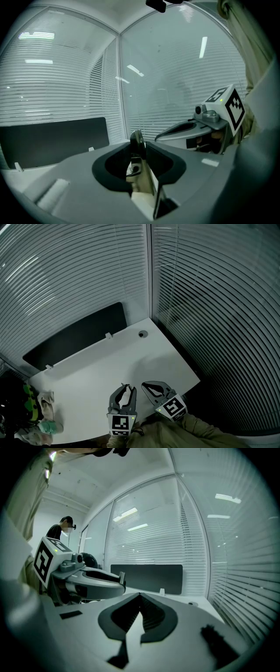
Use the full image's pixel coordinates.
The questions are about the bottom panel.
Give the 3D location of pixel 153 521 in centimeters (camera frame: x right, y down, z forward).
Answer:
(13.4, -38.9, 62.8)

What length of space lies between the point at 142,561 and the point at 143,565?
0.07 m

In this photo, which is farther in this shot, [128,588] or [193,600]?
[128,588]

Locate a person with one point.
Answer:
(58, 530)

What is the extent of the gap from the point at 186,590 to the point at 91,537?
5.709ft

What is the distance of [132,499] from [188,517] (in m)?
0.83

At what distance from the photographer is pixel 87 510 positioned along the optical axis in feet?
5.57

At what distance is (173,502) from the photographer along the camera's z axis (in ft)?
1.80

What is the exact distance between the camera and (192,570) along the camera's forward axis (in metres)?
0.45

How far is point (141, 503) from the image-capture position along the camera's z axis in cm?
72.0

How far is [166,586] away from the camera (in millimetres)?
485

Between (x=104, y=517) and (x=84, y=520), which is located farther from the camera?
(x=84, y=520)

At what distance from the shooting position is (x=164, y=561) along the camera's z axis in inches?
22.00

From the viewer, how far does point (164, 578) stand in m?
0.50

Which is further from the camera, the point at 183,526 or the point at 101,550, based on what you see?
the point at 101,550

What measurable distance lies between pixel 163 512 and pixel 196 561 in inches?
22.80

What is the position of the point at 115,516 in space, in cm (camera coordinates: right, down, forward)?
(-39.4, -67.8, 91.0)

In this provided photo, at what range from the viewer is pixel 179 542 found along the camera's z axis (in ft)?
1.69
